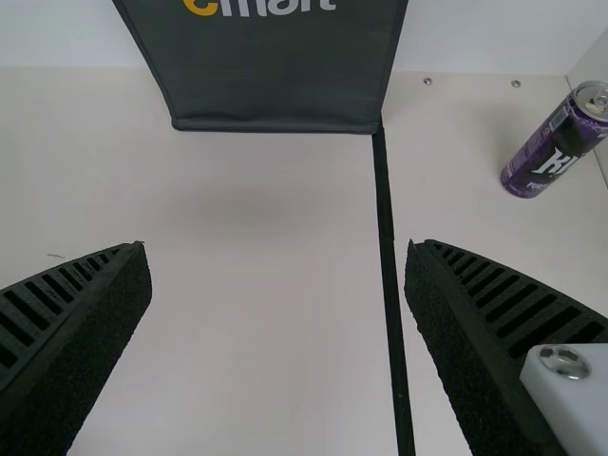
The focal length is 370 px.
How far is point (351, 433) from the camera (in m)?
0.379
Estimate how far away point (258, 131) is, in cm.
53.7
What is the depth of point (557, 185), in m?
0.508
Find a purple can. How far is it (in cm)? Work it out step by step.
Pixel: (575, 127)
Edge pixels: (543, 124), (578, 159)
Span in the image = sqrt((578 - 543)**2 + (159 - 124)**2) = 49 px
Physical span ~ 5.3 cm
Depth = focal length * physical span / span in the image = 370 * 5.3 / 49 = 40.0 cm
